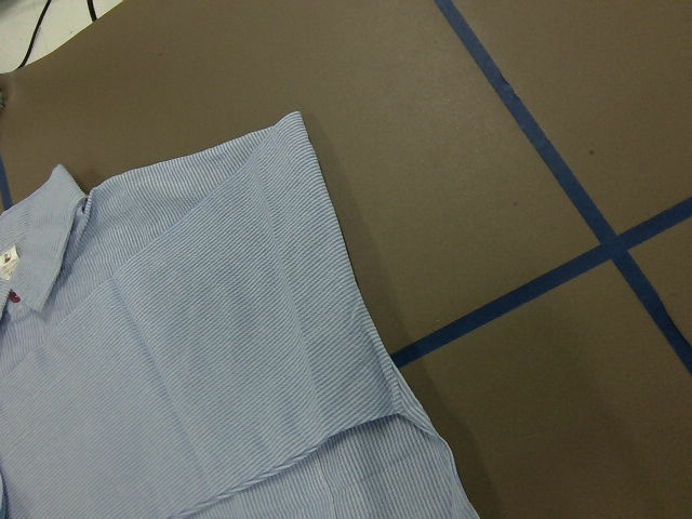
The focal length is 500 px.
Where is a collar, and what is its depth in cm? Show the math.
Location: (37, 226)
Endpoints: (13, 290), (55, 168)
Span in pixels = √((55 - 13)² + (290 - 168)²) = 129 px
Actual span ≈ 10.6 cm
Depth = focal length · actual span / span in pixels = 500 · 10.6 / 129 = 41.1 cm
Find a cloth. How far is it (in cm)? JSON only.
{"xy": [198, 370], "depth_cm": 34.6}
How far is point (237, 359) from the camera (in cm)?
34.0
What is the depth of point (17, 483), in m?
0.367
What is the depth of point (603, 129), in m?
0.310
